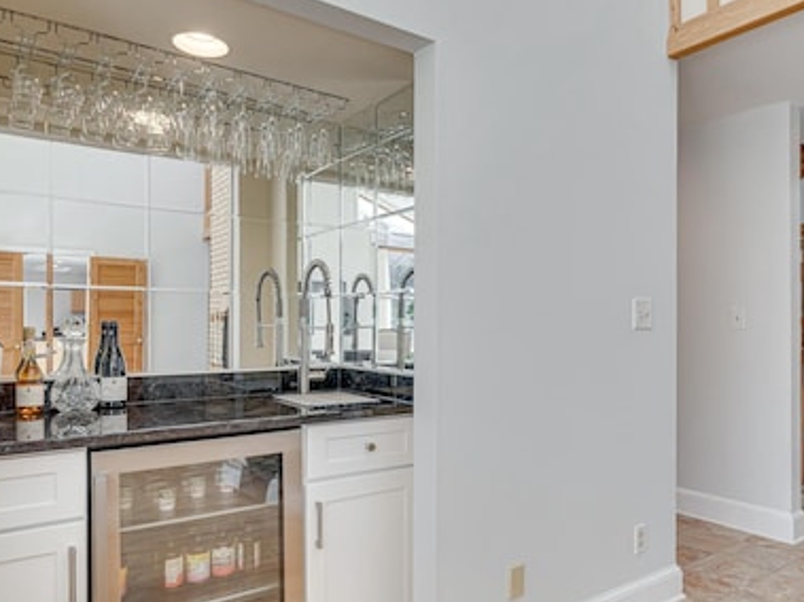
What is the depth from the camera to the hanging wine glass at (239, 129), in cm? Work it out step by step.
Edge pixels: (243, 87), (242, 171)
True size across the view ~ 33.1 cm
Size in the image = sqrt((243 - 242)**2 + (171 - 87)**2) = 84 px
Focal length ~ 610 px
Depth = focal length * true size / size in the image = 610 * 33.1 / 84 = 240.4 cm
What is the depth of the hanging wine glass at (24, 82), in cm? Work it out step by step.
Edge pixels: (24, 36), (28, 128)
True size across the view ~ 29.4 cm
Size in the image = sqrt((28 - 24)**2 + (128 - 36)**2) = 92 px
Depth = focal length * true size / size in the image = 610 * 29.4 / 92 = 194.9 cm
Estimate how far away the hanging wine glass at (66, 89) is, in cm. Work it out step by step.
Edge pixels: (65, 52), (68, 135)
True size across the view ~ 27.9 cm
Size in the image = sqrt((68 - 65)**2 + (135 - 52)**2) = 83 px
Depth = focal length * true size / size in the image = 610 * 27.9 / 83 = 205.0 cm
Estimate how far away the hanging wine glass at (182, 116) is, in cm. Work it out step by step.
Edge pixels: (183, 77), (183, 158)
True size across the view ~ 30.4 cm
Size in the image = 158 - 77 = 81 px
Depth = focal length * true size / size in the image = 610 * 30.4 / 81 = 228.9 cm
